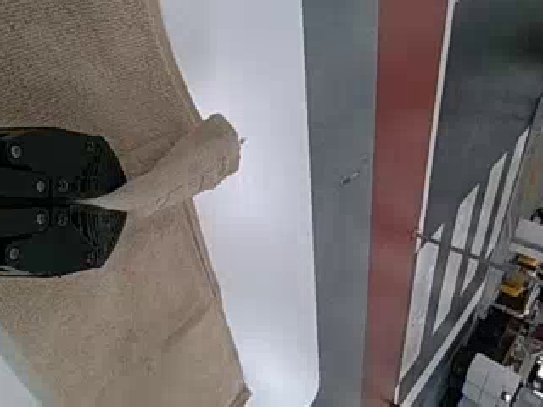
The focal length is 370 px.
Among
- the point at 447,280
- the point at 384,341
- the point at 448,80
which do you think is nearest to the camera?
the point at 448,80

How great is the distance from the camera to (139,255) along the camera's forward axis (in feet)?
1.006

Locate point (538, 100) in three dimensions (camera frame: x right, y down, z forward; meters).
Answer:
(3.864, -1.490, 5.510)

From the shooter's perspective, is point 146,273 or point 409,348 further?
point 409,348

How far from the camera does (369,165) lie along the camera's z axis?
91.28 inches

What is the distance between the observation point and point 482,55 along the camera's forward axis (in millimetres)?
3223

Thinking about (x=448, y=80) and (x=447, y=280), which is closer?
(x=448, y=80)

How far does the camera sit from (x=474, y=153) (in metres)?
3.963

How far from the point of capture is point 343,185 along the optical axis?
216.4 cm

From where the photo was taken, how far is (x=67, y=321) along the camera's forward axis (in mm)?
274

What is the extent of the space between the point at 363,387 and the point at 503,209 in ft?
12.906

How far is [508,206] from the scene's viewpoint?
20.246 feet

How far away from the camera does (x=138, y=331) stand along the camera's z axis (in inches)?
12.97

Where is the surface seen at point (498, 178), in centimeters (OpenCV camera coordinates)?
(306.6, -33.5, 514.3)

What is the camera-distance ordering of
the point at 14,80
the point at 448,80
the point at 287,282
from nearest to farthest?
the point at 14,80 < the point at 287,282 < the point at 448,80

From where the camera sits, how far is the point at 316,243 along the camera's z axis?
84.35 inches

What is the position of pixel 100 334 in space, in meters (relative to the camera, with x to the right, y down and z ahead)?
(-0.144, 0.111, 0.301)

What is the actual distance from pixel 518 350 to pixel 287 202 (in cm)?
1026.2

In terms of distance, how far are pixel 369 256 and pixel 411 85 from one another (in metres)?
1.229

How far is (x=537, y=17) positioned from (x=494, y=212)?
274.8 cm

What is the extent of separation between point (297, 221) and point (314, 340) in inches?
10.12

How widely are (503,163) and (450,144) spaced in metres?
2.349

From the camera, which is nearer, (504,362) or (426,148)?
(426,148)
